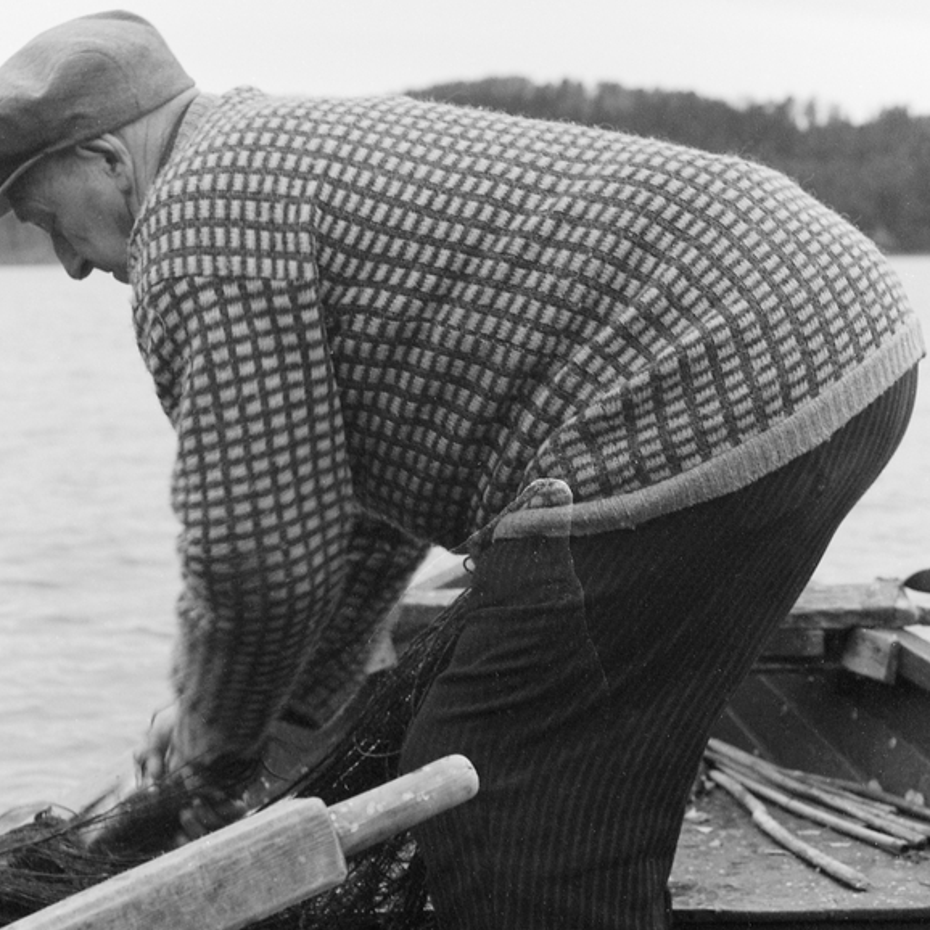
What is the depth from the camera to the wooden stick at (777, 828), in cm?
371.9
